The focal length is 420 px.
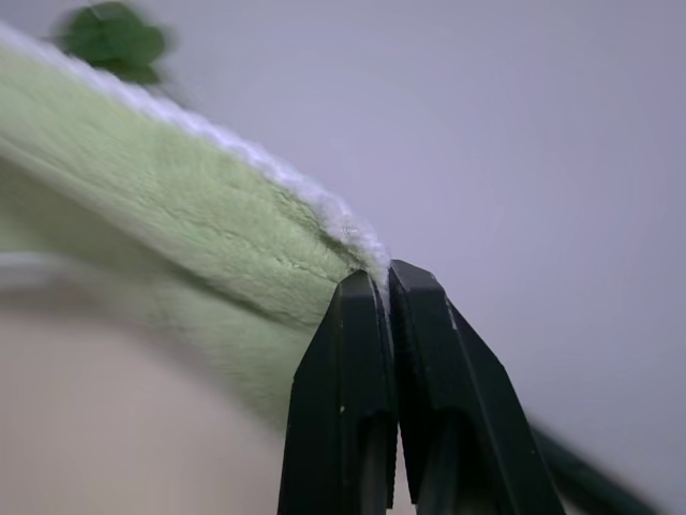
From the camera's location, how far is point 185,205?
0.099 m

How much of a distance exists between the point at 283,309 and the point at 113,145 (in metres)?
0.057

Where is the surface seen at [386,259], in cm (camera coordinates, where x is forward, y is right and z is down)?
(8.4, 1.0, 0.1)

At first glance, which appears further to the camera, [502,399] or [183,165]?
[183,165]

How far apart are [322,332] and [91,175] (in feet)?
0.225

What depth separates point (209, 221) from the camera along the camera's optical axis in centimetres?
9.9

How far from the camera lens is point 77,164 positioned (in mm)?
100

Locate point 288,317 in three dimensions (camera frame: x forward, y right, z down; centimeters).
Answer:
(9.9, -1.1, 1.4)

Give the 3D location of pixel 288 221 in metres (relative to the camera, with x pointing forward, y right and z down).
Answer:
(0.097, -0.011, -0.008)

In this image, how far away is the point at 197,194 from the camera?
0.324 feet

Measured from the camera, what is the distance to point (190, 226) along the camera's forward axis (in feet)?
0.325

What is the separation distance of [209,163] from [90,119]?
0.032 m

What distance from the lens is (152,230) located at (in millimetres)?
100

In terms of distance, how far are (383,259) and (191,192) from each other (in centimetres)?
4.8

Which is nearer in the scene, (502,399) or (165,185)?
(502,399)

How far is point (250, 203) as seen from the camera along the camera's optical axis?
3.88 inches

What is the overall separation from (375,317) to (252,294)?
37 mm

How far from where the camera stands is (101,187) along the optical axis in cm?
9.9

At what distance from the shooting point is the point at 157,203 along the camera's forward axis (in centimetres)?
9.9

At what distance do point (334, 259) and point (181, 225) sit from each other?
1.46 inches

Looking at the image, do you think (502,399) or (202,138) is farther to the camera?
(202,138)
